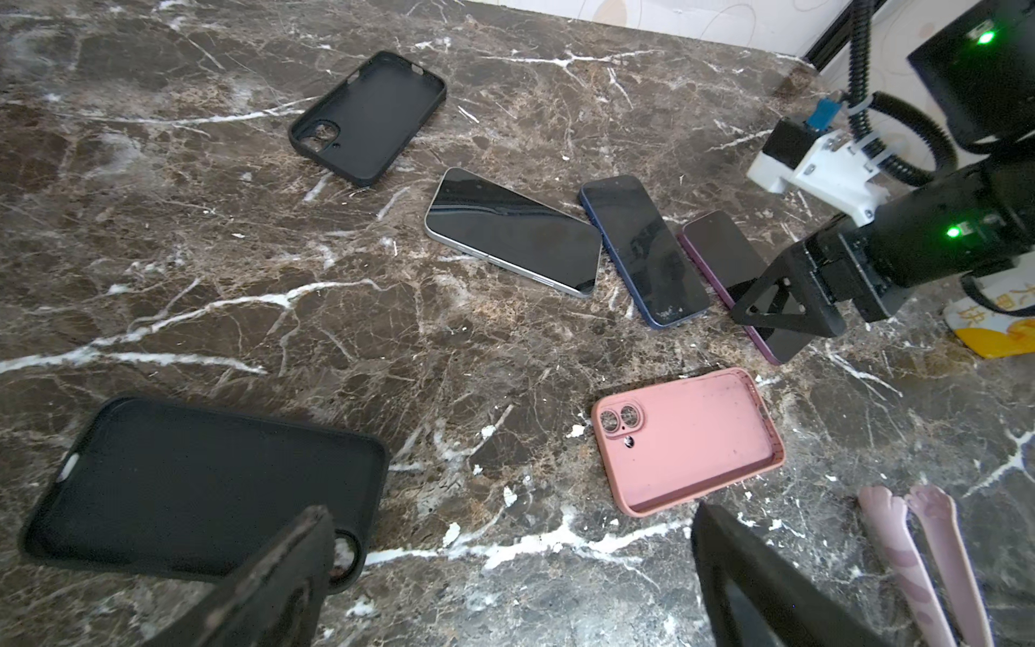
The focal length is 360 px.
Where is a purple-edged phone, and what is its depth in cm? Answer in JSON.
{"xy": [713, 241], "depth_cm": 35.3}
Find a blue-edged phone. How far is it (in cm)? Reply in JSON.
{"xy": [655, 268], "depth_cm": 32.2}
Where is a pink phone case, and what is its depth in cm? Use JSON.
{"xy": [688, 436], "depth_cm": 27.0}
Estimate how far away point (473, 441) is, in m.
0.233
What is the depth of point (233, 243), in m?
0.247
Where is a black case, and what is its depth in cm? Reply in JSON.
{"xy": [386, 100], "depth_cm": 33.0}
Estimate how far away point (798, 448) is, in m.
0.292
